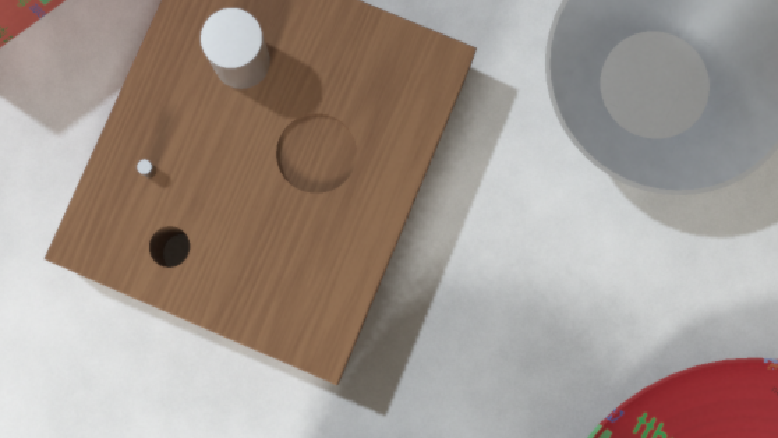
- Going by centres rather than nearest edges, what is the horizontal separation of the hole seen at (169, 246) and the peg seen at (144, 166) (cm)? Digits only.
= 4
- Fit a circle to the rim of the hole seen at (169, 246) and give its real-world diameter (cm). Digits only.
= 2
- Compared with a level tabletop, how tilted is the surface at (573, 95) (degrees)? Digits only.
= 57
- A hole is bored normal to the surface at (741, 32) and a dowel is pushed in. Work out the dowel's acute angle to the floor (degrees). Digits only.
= 33
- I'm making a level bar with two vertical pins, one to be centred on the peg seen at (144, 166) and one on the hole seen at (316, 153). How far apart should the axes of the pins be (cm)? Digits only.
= 8
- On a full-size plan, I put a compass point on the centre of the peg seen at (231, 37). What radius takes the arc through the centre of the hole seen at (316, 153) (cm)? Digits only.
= 5
